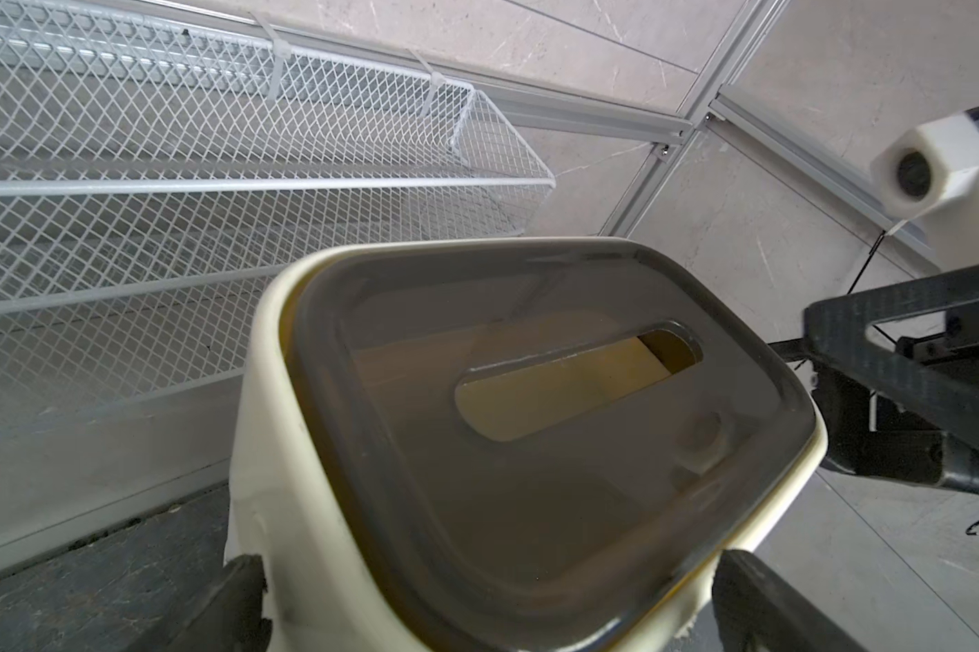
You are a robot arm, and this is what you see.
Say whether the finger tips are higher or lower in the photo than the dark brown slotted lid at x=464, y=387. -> lower
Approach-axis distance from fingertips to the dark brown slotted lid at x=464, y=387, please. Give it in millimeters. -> 39
